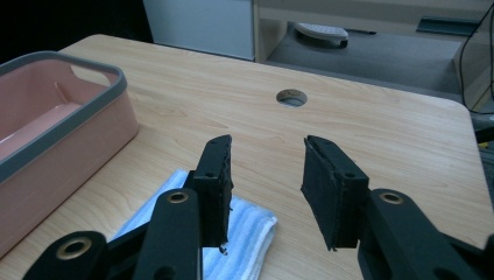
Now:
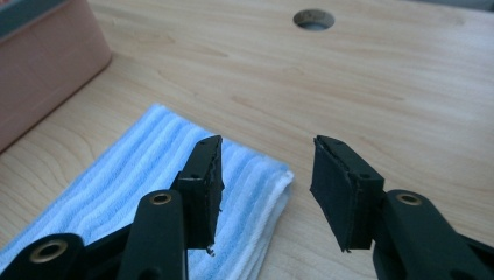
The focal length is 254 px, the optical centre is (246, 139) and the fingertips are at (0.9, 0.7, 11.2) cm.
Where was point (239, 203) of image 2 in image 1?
[240, 239]
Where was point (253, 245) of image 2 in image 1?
[250, 268]
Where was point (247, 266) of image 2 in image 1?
[249, 278]
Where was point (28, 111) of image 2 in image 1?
[81, 173]
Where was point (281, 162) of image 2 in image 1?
[268, 210]
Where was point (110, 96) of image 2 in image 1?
[139, 160]
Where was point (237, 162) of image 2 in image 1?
[238, 211]
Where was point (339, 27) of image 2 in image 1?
[310, 104]
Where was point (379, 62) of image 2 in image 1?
[339, 132]
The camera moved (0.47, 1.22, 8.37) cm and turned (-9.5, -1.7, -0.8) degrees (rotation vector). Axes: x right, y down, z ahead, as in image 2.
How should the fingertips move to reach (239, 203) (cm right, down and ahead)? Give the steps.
In image 1: (240, 239)
Lens distortion: small
Corrected for the turn = (240, 239) rotated by (9.5, 1.7, 0.8) degrees = (247, 193)
Disparity in y = 193 - 203 = -10 px
Pixels from centre = 193 - 139 = 54 px
Depth = (focal length * move down - pixels from centre * move ahead) / disparity = (254 * 1.22 - 54 * 8.37) / (-10) = (309.88 - 451.98) / (-10) = -142.1 / (-10) = 14.2 cm
Right of the camera = (x - centre x) * depth / focal length = (239 - 246) * 14.2 / 254 = -0.4 cm
Down from the camera = (y - centre y) * depth / focal length = (203 - 139) * 14.2 / 254 = 3.6 cm
Offset = (right, down, depth) - fingertips = (-0.4, 3.6, 14.2) - (0.9, 0.7, 11.2) = (-1.3, 2.9, 3.0) cm
Would closing now pinch that exact spot? no
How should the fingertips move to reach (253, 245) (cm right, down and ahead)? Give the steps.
In image 1: (250, 268)
Lens distortion: small
Corrected for the turn = (250, 268) rotated by (9.5, 1.7, 0.8) degrees = (256, 219)
Disparity in y = 219 - 245 = -26 px
Pixels from centre = 219 - 139 = 80 px
Depth = (focal length * move down - pixels from centre * move ahead) / disparity = (254 * 1.22 - 80 * 8.37) / (-26) = (309.88 - 669.6) / (-26) = -359.72 / (-26) = 13.8 cm
Right of the camera = (x - centre x) * depth / focal length = (253 - 246) * 13.8 / 254 = 0.4 cm
Down from the camera = (y - centre y) * depth / focal length = (245 - 139) * 13.8 / 254 = 5.8 cm
Offset = (right, down, depth) - fingertips = (0.4, 5.8, 13.8) - (0.9, 0.7, 11.2) = (-0.5, 5.1, 2.6) cm
Would closing now pinch that exact spot? no
